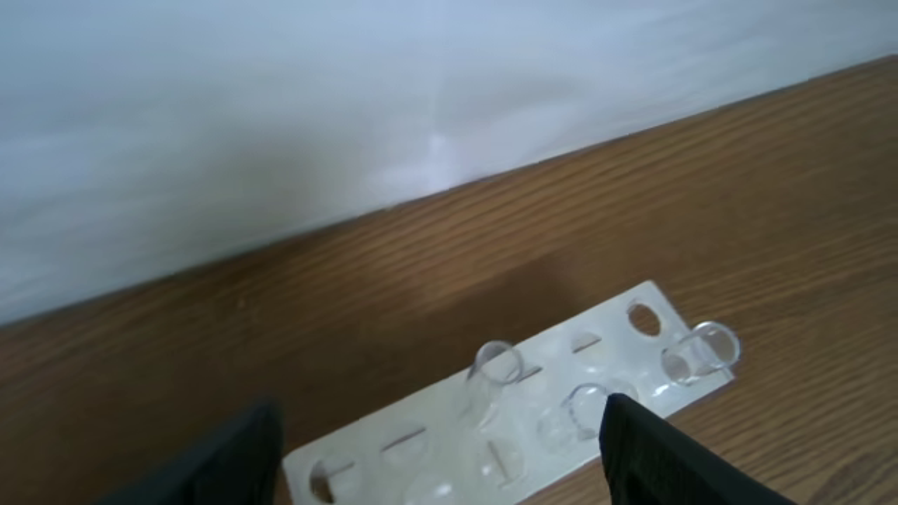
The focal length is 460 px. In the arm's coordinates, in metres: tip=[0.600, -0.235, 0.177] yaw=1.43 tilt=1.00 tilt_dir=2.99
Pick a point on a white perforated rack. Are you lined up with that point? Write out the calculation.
White perforated rack: pixel (403, 455)
Where the gripper would land if it went straight down: (436, 466)
Error right in the image ~ -0.013 m
Error up in the image ~ 0.003 m
Image right, in the arm's axes = (cos(yaw), sin(yaw)) = (cos(1.43), sin(1.43)) = (0.140, 0.990)
Image up, in the arm's axes = (-sin(yaw), cos(yaw)) = (-0.990, 0.140)
Move = error right * image right + error up * image up = -0.013 * (0.140, 0.990) + 0.003 * (-0.990, 0.140) = (-0.005, -0.012) m
Goal = tip + move = (0.600, -0.235) + (-0.005, -0.012) = (0.595, -0.247) m
Length of the move = sqrt((-0.005)**2 + (-0.012)**2) = 0.013 m
Lined up (within 0.02 m)? 0.013 < 0.02, so yes
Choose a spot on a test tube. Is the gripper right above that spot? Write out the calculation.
Test tube: pixel (703, 352)
Where the gripper would land if it went straight down: (436, 466)
Error right in the image ~ 0.107 m
Error up in the image ~ 0.043 m
Image right, in the arm's axes = (cos(yaw), sin(yaw)) = (cos(1.43), sin(1.43)) = (0.140, 0.990)
Image up, in the arm's axes = (-sin(yaw), cos(yaw)) = (-0.990, 0.140)
Move = error right * image right + error up * image up = 0.107 * (0.140, 0.990) + 0.043 * (-0.990, 0.140) = (-0.028, 0.112) m
Goal = tip + move = (0.600, -0.235) + (-0.028, 0.112) = (0.572, -0.123) m
Length of the move = sqrt((-0.028)**2 + 0.112**2) = 0.115 m
Lined up (within 0.02 m)? 0.115 >= 0.02, so no
